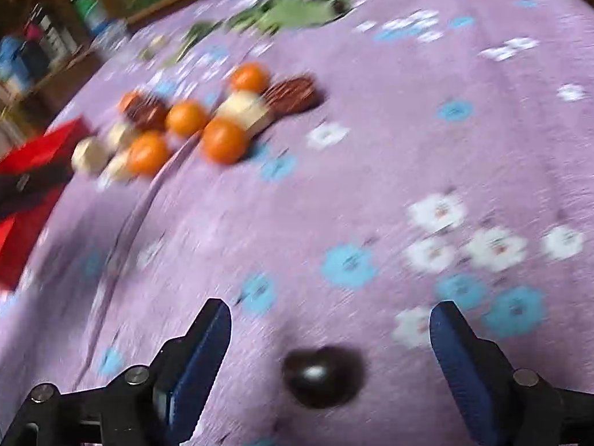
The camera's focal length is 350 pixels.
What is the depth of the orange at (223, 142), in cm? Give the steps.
Physical size ≈ 2.9 cm
Edge pixels: (214, 161), (233, 122)
Apparent size = √((233 - 214)² + (161 - 122)²) = 43 px
Depth = focal length · physical size / apparent size = 350 · 2.9 / 43 = 23.6 cm
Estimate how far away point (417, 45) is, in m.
0.286
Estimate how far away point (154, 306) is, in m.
0.180
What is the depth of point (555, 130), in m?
0.182
